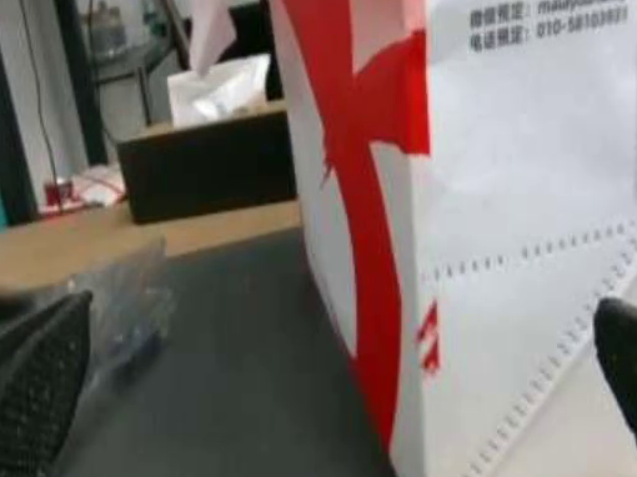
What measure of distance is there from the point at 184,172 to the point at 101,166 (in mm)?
863

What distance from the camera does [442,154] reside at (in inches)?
8.20

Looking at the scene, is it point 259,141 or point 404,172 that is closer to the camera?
point 404,172

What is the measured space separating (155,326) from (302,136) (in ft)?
0.698

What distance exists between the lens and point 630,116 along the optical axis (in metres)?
0.218

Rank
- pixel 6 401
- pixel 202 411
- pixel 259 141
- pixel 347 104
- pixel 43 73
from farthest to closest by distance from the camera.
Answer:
1. pixel 43 73
2. pixel 259 141
3. pixel 202 411
4. pixel 347 104
5. pixel 6 401

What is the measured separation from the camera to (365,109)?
0.759 feet

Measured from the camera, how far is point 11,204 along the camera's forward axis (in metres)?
0.939

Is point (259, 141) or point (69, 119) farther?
point (69, 119)

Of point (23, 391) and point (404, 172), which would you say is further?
point (404, 172)

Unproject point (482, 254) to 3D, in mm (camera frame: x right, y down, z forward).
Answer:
(58, 5, 219)

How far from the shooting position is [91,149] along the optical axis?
1.452 meters

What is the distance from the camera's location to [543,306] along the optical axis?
22.8 cm

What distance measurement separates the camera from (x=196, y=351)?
433mm

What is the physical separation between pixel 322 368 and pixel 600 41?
22.9 centimetres

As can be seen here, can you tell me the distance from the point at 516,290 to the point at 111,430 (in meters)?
0.259

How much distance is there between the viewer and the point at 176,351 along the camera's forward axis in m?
0.438

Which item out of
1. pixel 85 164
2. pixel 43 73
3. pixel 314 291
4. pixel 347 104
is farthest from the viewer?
pixel 85 164

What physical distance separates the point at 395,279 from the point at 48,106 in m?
1.150

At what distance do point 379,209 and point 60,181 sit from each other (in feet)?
3.583

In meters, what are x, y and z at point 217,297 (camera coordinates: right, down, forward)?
(-0.085, 0.039, 0.505)

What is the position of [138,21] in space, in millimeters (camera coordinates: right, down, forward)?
(-822, -732, 2745)

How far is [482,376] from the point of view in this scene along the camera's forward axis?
0.230 metres
